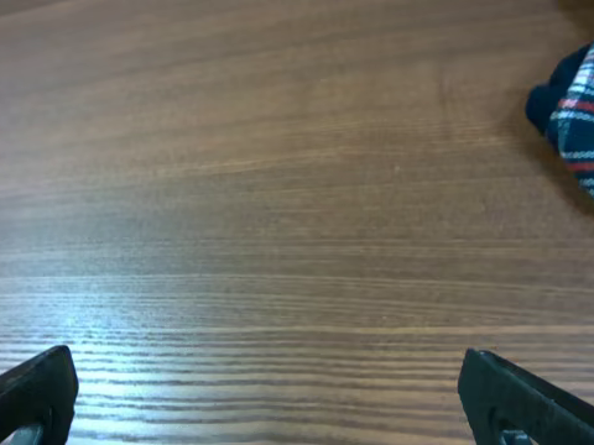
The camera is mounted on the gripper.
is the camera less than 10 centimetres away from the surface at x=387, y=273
no
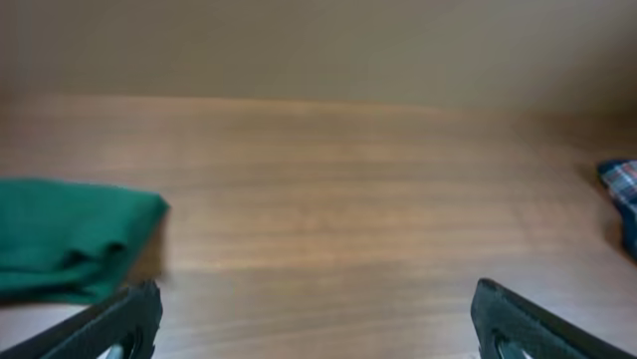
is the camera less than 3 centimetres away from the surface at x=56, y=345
no
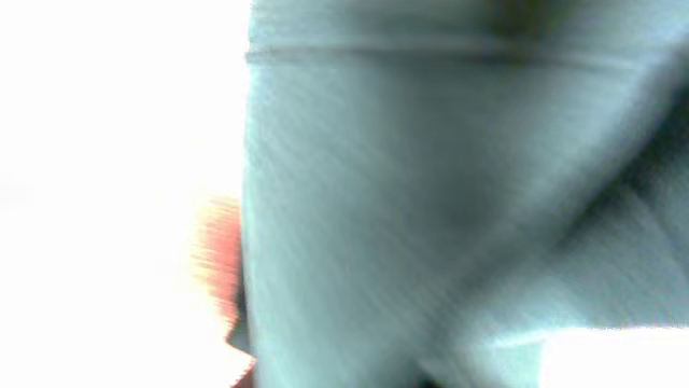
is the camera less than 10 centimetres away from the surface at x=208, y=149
no
